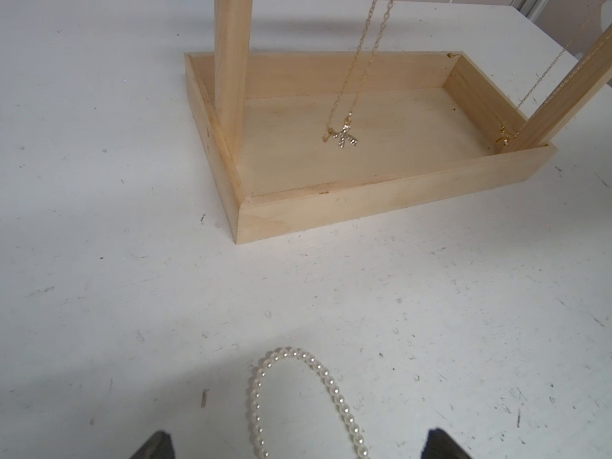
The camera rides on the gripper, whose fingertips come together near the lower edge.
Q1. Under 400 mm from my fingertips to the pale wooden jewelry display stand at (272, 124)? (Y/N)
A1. Y.

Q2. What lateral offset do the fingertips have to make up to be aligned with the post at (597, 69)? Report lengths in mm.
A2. Right 226 mm.

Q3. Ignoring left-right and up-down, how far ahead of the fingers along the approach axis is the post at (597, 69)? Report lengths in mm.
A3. 213 mm.

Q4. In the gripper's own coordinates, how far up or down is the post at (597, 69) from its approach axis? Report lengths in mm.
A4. Up 102 mm.

